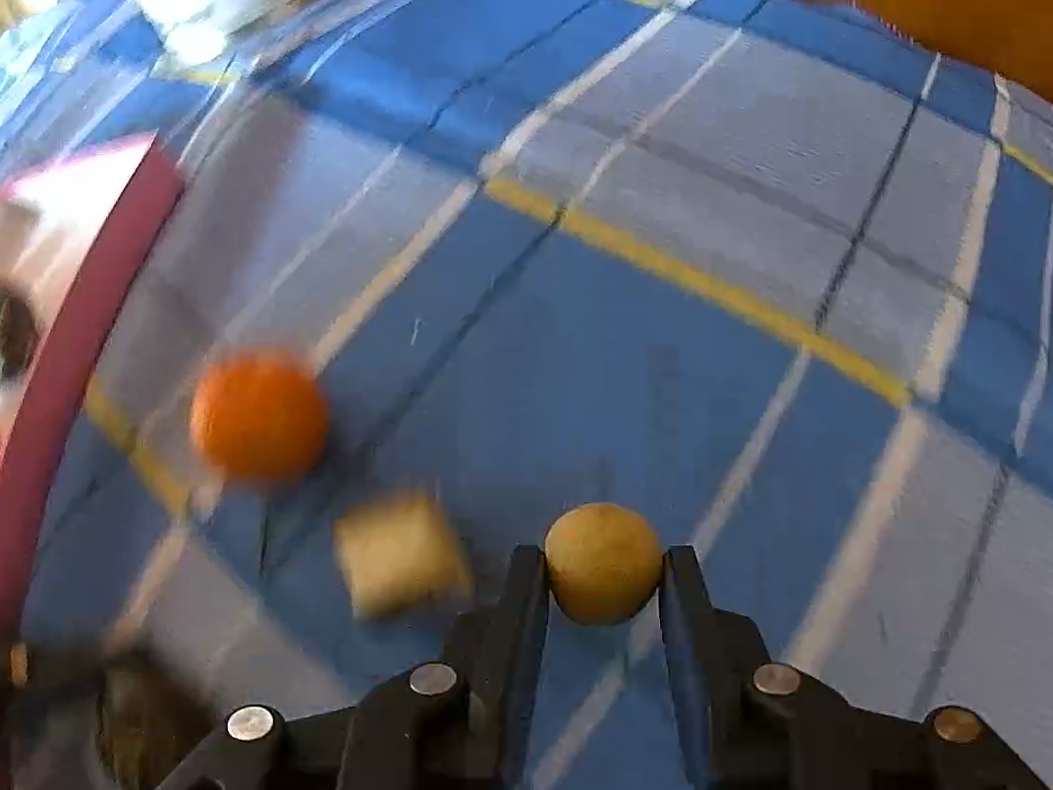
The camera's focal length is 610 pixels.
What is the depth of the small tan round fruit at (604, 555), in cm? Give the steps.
True size: about 2.4 cm
Edge pixels: (593, 503), (620, 622)
Apparent size = sqrt((620 - 593)^2 + (622 - 503)^2) = 122 px
Distance = focal length * true size / apparent size = 610 * 2.4 / 122 = 12.0 cm
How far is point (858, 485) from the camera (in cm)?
15.9
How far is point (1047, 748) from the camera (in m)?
0.12
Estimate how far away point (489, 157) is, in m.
0.22
